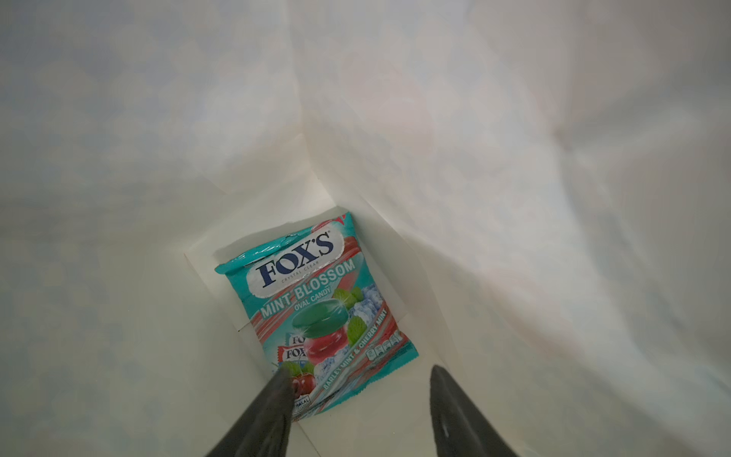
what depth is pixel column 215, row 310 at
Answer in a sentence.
The z-distance from the camera to pixel column 215, row 310 is 0.249 m.
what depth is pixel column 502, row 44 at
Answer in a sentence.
The z-distance from the camera to pixel column 502, row 44 is 0.061 m.
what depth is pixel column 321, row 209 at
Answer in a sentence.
The z-distance from the camera to pixel column 321, row 209 is 0.280 m.
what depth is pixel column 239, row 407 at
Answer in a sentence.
The z-distance from the camera to pixel column 239, row 407 is 0.201 m.
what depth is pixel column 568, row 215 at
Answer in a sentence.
The z-distance from the camera to pixel column 568, row 215 is 0.075 m.
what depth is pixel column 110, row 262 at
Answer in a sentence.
The z-distance from the camera to pixel column 110, row 262 is 0.164 m.
